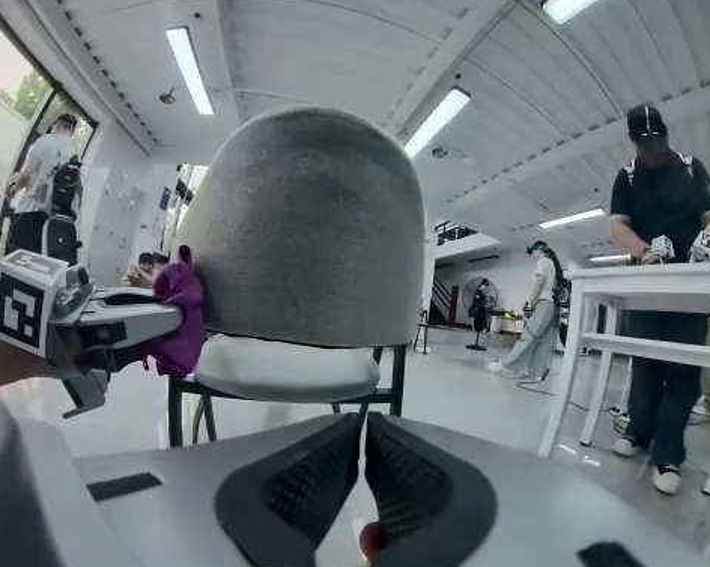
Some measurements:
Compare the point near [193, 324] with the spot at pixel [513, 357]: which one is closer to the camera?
The point near [193, 324]
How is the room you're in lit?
Bright ceiling strip lights, plus daylight from windows
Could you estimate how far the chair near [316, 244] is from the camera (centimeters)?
25 cm
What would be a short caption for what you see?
Grippers by a chair in a busy workspace
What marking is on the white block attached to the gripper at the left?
It has a black-and-white square pattern that looks like a fiducial marker.
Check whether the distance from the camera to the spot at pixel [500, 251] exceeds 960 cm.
No
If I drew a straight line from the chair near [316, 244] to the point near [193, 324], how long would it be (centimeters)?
16 cm
